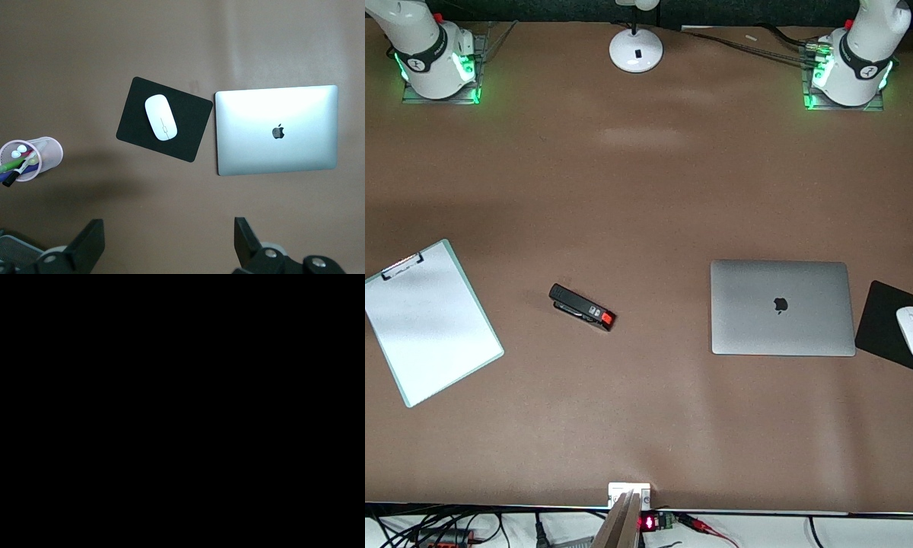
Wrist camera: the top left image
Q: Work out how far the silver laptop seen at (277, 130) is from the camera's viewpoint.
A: Close to 547mm.
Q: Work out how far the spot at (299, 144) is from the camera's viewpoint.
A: Close to 552mm.
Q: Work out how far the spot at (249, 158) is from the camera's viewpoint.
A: Close to 555mm.
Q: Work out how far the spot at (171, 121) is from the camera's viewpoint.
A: Close to 530mm.
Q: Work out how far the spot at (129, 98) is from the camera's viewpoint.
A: Close to 542mm.
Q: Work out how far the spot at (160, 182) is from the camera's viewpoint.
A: Close to 567mm.
